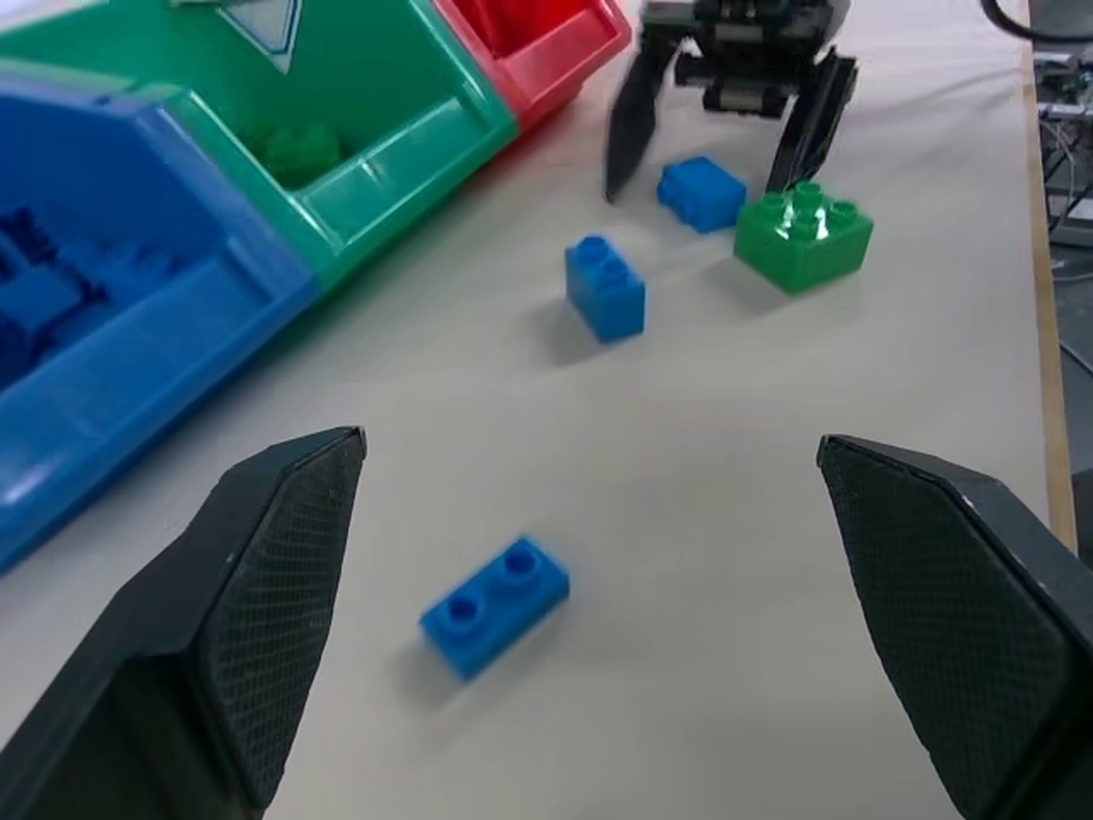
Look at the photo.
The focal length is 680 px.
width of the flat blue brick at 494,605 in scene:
1.7 cm.
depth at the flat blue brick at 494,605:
14.9 cm.
